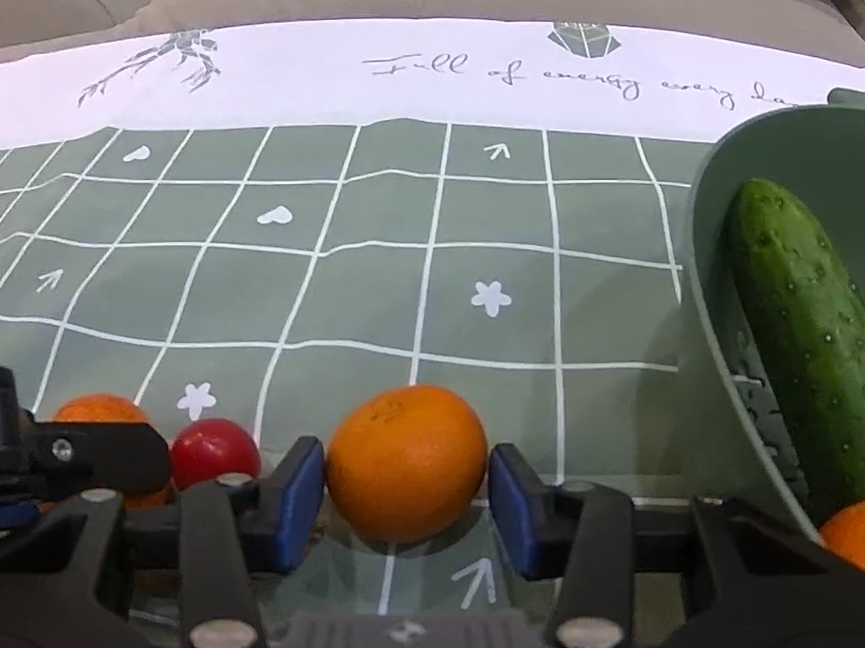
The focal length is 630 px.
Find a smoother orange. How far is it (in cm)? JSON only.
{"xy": [406, 460], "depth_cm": 13.1}
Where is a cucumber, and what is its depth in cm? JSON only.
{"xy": [841, 396], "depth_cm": 13.3}
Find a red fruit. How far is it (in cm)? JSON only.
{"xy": [211, 448], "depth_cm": 16.3}
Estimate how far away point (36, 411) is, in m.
0.202
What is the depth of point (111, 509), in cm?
8.2
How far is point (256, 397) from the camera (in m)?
0.199
